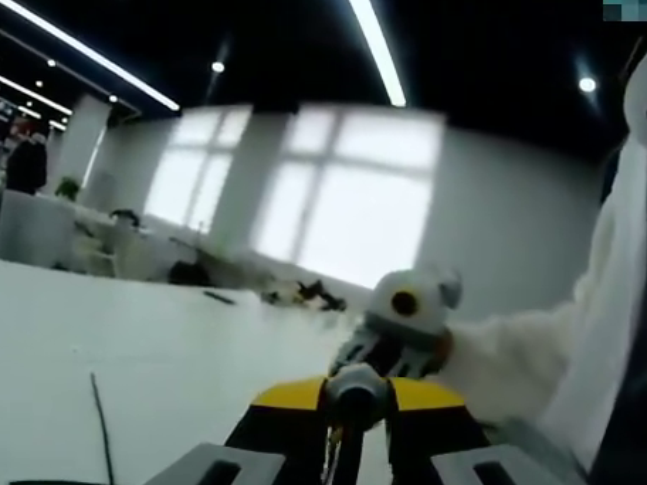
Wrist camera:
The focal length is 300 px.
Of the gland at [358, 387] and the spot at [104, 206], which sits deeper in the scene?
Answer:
spot at [104, 206]
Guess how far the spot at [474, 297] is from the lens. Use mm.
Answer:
2105
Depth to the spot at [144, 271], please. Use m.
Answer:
2.334
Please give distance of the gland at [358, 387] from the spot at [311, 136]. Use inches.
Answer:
117.7
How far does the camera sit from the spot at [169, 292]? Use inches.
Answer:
46.4
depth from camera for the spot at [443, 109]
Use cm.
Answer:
242.0
